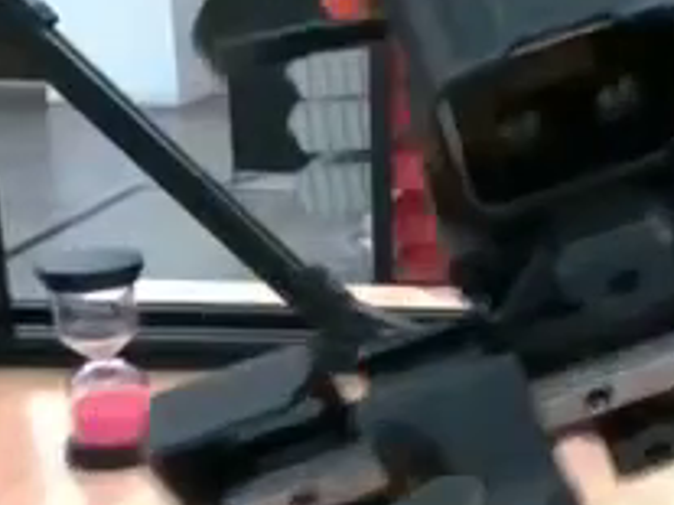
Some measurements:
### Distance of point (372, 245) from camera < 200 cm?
no

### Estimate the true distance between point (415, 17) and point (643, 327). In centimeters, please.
7.1

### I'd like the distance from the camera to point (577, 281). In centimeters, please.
19.6

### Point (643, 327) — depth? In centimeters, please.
19.6

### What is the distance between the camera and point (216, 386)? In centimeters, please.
20.4

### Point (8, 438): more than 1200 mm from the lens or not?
no

